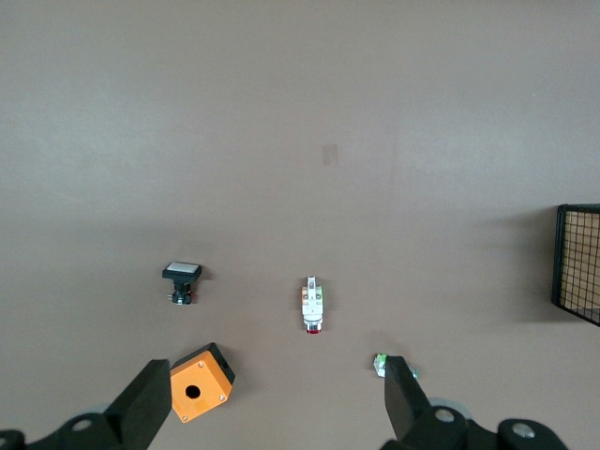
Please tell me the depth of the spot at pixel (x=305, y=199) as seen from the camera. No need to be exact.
545 millimetres.
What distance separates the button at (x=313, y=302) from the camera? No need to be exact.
533 millimetres.
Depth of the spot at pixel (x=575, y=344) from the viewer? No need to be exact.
572 millimetres.
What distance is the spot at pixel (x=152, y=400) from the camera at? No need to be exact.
131 millimetres.
